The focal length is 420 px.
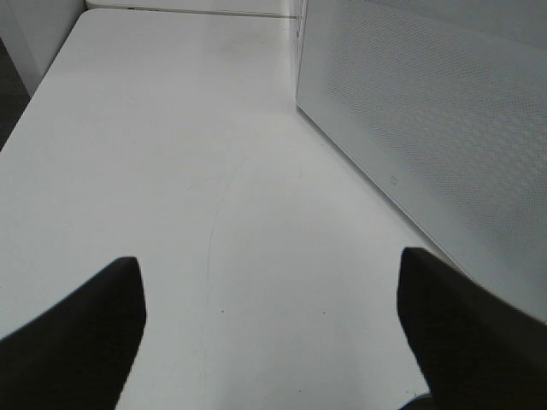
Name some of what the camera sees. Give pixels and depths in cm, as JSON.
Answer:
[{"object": "door", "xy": [444, 120], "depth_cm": 35.4}]

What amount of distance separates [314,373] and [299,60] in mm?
348

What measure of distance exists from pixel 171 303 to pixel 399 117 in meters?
0.269

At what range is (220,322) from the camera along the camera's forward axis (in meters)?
0.358

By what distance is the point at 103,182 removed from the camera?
0.461 m

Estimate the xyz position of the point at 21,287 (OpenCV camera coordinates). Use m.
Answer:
(-0.219, 0.089, 0.373)

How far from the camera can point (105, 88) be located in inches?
22.62

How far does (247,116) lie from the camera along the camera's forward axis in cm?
54.1

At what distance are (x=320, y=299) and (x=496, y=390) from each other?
307mm

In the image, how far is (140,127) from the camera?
523 mm

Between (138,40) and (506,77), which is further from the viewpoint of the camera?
(138,40)

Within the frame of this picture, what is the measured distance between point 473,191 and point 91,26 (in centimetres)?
62.0

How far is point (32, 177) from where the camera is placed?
1.519ft

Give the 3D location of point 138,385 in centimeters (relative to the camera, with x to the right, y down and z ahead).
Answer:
(-10.1, 15.1, 32.3)

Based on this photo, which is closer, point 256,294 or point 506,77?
point 506,77

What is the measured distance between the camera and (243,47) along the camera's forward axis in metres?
0.649

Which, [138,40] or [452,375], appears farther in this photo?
[138,40]

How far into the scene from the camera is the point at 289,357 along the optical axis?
1.119 ft
